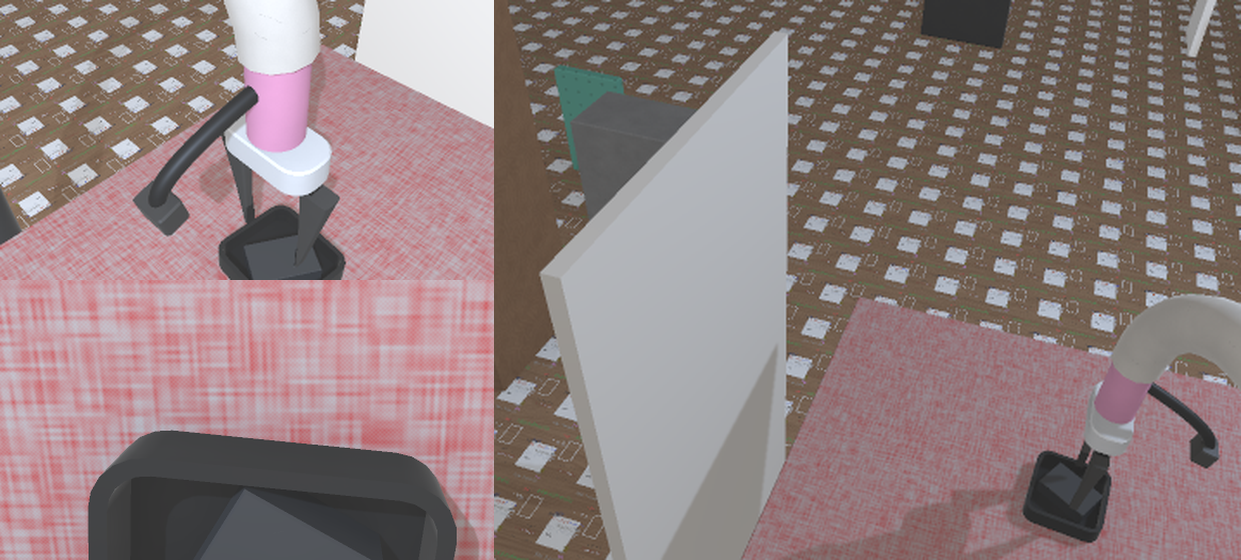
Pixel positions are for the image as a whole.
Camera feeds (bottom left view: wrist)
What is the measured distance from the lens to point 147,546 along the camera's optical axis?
0.20 m

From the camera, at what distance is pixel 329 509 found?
0.588ft

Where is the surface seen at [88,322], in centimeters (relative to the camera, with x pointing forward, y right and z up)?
(17.8, -4.7, 3.0)

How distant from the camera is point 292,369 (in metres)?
0.17

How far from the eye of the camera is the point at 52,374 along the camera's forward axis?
18.5 centimetres

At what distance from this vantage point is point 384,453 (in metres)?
0.17

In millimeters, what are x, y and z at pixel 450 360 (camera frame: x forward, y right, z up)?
(165, 62, 18)

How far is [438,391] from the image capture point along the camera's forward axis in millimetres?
168

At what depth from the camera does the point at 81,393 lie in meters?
0.19

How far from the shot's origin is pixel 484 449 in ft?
0.56

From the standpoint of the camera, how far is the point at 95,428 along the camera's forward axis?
189mm
